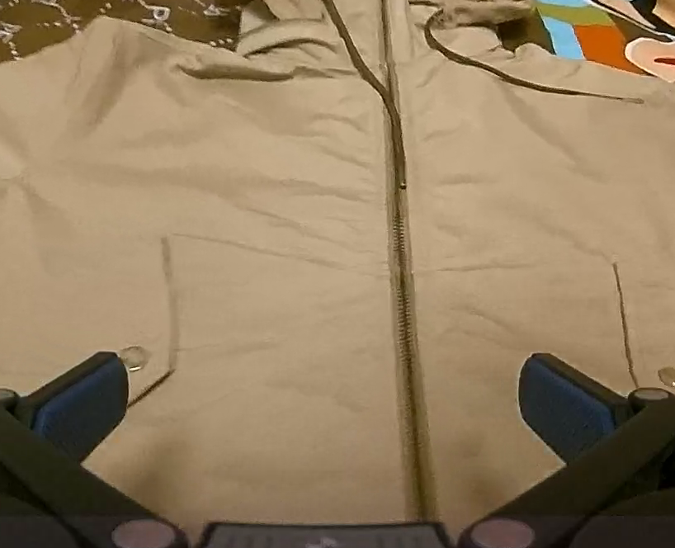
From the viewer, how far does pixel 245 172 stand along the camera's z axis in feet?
1.25

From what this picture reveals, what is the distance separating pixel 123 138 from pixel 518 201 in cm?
27.2

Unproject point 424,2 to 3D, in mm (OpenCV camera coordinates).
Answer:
(83, -252, 529)

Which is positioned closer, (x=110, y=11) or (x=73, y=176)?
(x=73, y=176)

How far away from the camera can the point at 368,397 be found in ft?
0.84

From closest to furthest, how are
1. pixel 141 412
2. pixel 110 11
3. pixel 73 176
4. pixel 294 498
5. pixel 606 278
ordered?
1. pixel 294 498
2. pixel 141 412
3. pixel 606 278
4. pixel 73 176
5. pixel 110 11

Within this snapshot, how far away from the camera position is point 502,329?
0.938ft

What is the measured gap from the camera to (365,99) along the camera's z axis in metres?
0.45

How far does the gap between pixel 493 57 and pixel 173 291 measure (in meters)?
0.35

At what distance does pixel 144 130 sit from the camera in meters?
0.42

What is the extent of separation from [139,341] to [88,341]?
2.5cm

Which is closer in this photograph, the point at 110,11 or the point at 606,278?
the point at 606,278

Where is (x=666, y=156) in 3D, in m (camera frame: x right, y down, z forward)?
(0.227, -0.076, 0.372)

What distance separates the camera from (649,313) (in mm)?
286

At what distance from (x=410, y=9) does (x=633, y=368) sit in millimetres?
387

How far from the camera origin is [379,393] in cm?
25.9

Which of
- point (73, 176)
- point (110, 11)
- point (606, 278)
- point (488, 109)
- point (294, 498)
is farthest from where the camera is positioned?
point (110, 11)

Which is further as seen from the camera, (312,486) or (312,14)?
(312,14)

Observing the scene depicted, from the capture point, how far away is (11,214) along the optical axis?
0.33m

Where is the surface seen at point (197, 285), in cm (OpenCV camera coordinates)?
(-7.0, 0.6, 30.5)

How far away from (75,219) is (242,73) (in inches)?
8.18

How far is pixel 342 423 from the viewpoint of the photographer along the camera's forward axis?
246 millimetres

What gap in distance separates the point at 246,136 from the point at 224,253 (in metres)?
0.12
